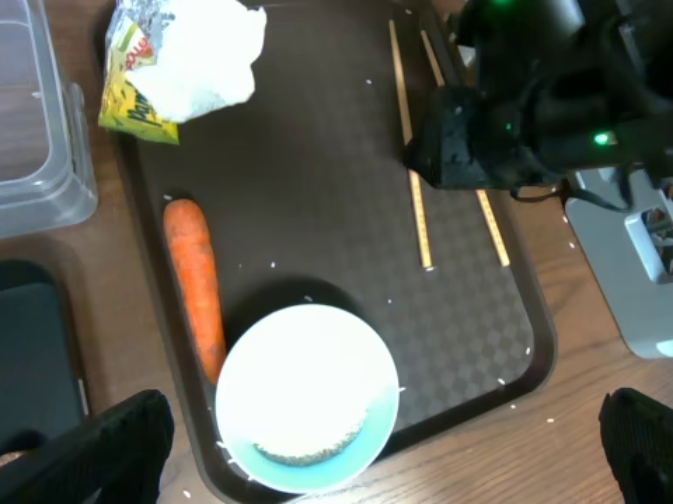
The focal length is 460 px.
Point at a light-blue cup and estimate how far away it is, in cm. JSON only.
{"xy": [311, 478], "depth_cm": 30.1}
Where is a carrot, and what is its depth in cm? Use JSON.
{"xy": [187, 235], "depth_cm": 31.7}
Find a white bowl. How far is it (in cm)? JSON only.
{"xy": [311, 350], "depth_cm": 33.0}
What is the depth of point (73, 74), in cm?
34.8
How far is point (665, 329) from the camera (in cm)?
39.3
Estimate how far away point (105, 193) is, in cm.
33.5
